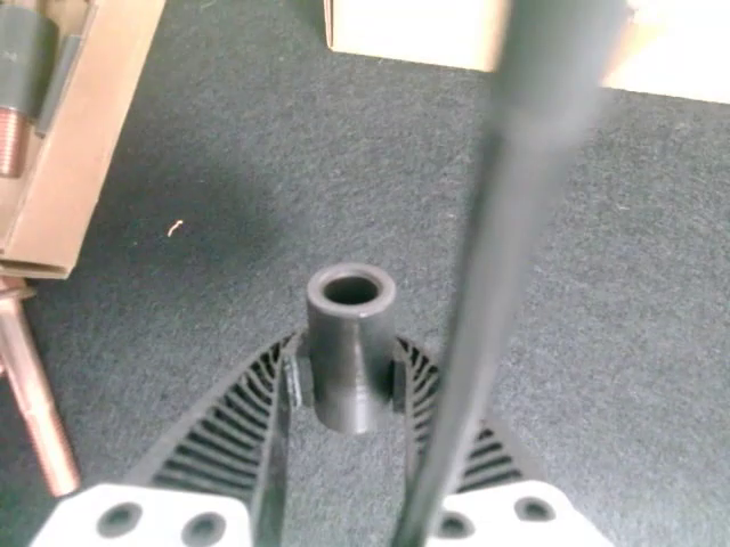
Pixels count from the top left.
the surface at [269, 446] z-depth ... 9 cm
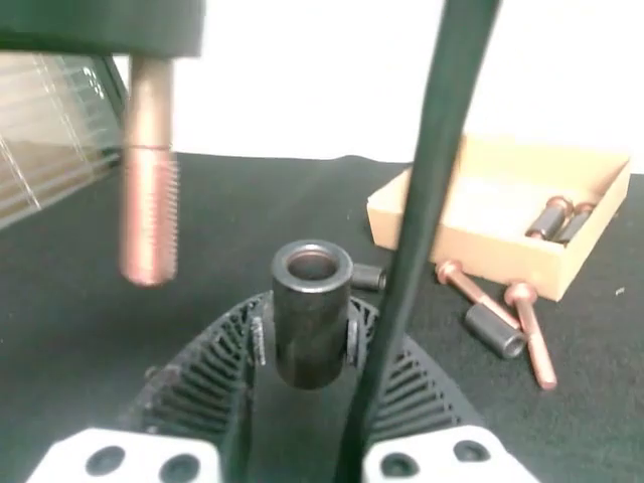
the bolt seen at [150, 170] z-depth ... 9 cm
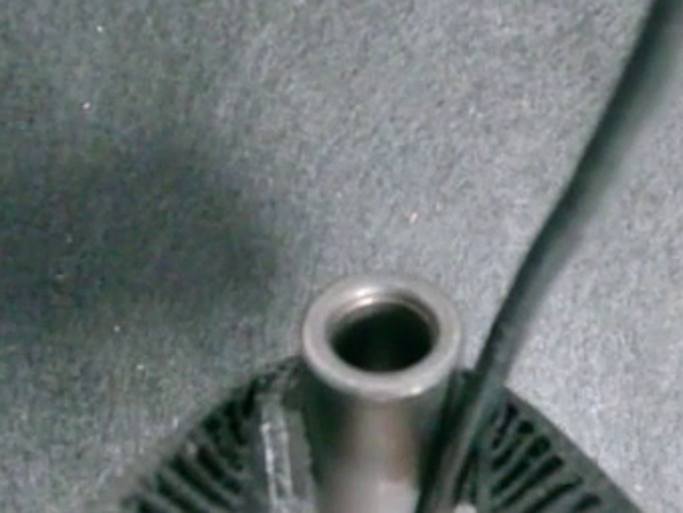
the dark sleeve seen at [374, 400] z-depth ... 10 cm
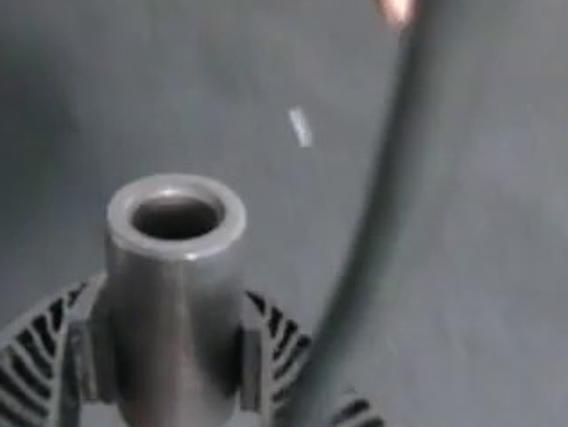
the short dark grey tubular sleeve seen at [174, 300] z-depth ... 11 cm
